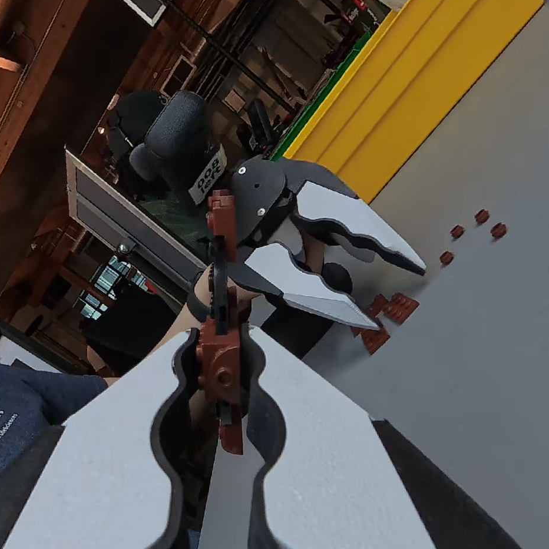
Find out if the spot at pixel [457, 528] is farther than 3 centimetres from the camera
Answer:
yes
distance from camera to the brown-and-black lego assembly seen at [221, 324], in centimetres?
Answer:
12.9 centimetres
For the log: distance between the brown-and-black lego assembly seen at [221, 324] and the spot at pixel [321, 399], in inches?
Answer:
1.6 inches
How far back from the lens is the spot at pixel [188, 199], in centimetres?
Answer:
34.8 centimetres
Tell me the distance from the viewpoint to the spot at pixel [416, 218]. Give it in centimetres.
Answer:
40.9 centimetres
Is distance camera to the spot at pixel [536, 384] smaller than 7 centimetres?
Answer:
no
